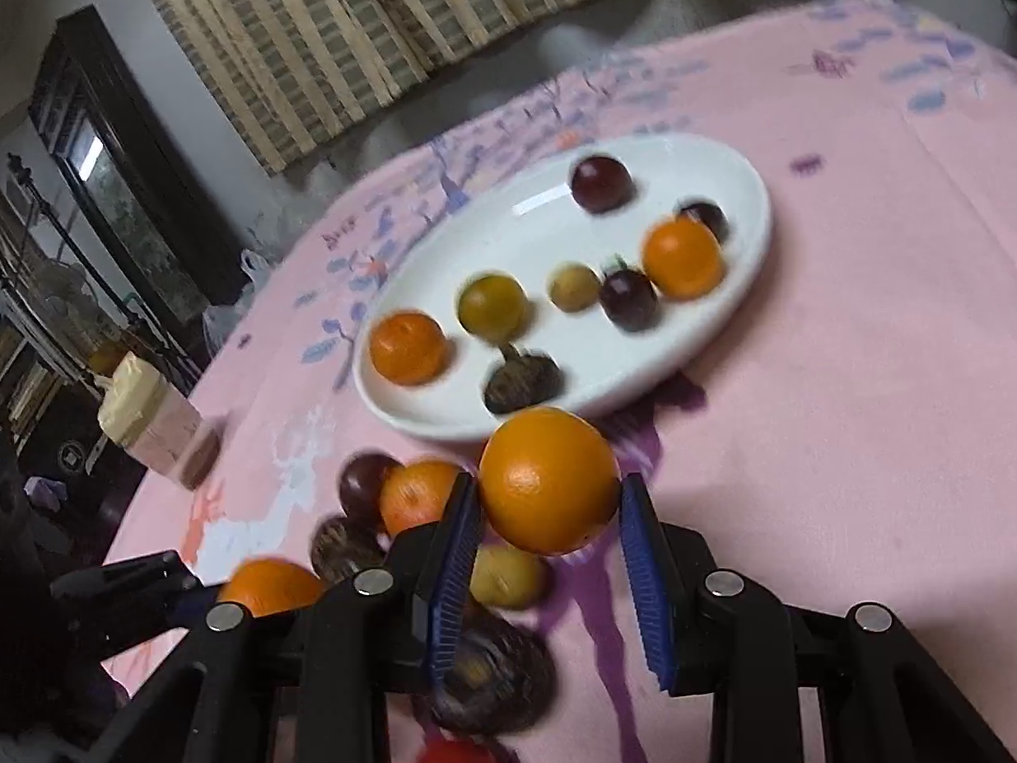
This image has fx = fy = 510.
Does the greenish citrus at (492, 307) fall short of being as close to the camera as the smooth orange at (548, 480)? Return JSON.
Answer: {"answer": "yes"}
Adding atmospheric haze in post, where far objects fade toward gray, which of the small yellow fruit at (575, 287) or the smooth orange at (548, 480) would fade more toward gray? Return JSON.
Answer: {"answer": "the small yellow fruit"}
